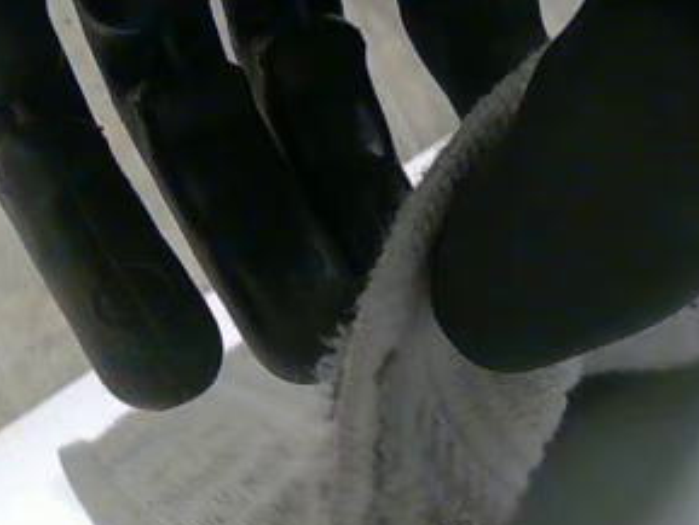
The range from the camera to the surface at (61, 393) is 23.7 inches.
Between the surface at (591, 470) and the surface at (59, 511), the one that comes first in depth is the surface at (591, 470).
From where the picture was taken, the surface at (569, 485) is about 9.0 inches away.
